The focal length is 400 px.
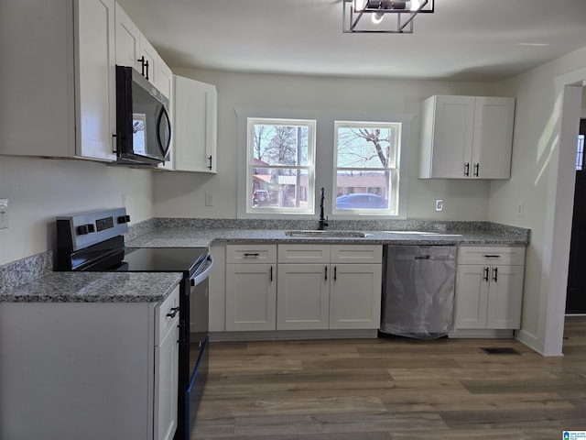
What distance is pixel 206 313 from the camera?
2535 mm

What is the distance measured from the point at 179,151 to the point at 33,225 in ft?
5.18

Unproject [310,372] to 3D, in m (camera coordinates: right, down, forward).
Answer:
(0.12, 1.06, 2.80)

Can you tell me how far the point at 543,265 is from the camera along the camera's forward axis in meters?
3.19

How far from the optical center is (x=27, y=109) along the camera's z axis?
1508 mm

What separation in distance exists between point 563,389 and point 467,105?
2317 millimetres

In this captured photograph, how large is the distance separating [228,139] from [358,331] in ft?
6.74

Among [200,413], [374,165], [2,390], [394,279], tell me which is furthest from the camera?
[374,165]

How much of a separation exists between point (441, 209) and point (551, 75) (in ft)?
4.61

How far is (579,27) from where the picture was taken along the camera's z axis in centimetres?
248

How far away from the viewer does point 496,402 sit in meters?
2.46

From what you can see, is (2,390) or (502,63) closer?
(2,390)

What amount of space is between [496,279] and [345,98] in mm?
2069

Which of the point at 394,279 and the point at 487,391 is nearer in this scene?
the point at 487,391

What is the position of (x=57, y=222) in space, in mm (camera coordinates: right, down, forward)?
(-1107, 11, 1898)

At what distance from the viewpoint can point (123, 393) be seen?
1.57m

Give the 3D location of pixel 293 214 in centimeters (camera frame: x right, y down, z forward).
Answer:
(0, -6, 381)

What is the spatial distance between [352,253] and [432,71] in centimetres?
174

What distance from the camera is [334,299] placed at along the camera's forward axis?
3338 millimetres

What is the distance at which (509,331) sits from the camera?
3.54 metres

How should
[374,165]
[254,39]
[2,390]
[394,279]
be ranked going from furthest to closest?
1. [374,165]
2. [394,279]
3. [254,39]
4. [2,390]

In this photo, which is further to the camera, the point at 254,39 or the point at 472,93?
the point at 472,93

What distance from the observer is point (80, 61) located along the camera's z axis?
5.00ft
